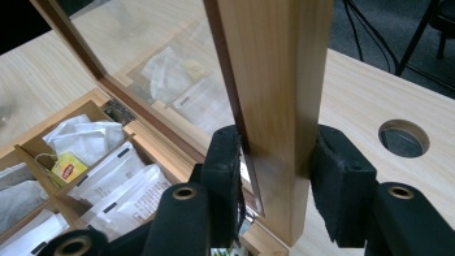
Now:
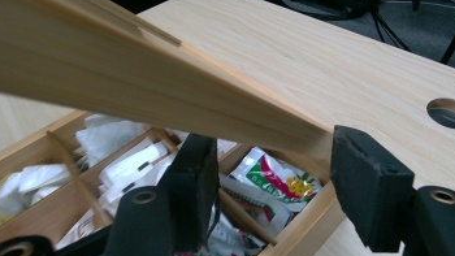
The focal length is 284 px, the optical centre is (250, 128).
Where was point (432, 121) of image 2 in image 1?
[383, 149]
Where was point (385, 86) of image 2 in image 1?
[336, 106]
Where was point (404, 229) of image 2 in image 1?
on the gripper
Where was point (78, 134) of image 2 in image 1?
out of view
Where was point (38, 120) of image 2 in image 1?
out of view
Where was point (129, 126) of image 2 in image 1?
[29, 190]
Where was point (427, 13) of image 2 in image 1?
out of view
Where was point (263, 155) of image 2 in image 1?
hidden
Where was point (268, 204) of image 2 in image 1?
out of view
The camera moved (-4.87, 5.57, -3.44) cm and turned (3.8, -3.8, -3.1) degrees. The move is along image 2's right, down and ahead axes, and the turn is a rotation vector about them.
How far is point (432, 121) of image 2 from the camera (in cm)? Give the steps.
Match in image 1: (383, 149)
Lens distortion: small
Corrected for the turn = (383, 149) rotated by (-3.8, 3.8, 3.1) degrees = (406, 177)
Disparity in y = 177 − 121 = 56 px
Pixels from centre = 177 − 128 = 49 px
Depth = (focal length × move down − pixels from centre × move ahead) ÷ disparity = (284 × 5.57 − 49 × (-3.44)) ÷ 56 = (1581.88 − (-168.56)) ÷ 56 = 1750.44 ÷ 56 = 31.3 cm
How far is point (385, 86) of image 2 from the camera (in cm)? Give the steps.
Match in image 1: (336, 106)
Lens distortion: small
Corrected for the turn = (336, 106) rotated by (-3.8, 3.8, 3.1) degrees = (357, 130)
Disparity in y = 130 − 86 = 44 px
Pixels from centre = 130 − 128 = 2 px
Depth = (focal length × move down − pixels from centre × move ahead) ÷ disparity = (284 × 5.57 − 2 × (-3.44)) ÷ 44 = (1581.88 − (-6.88)) ÷ 44 = 1588.76 ÷ 44 = 36.1 cm
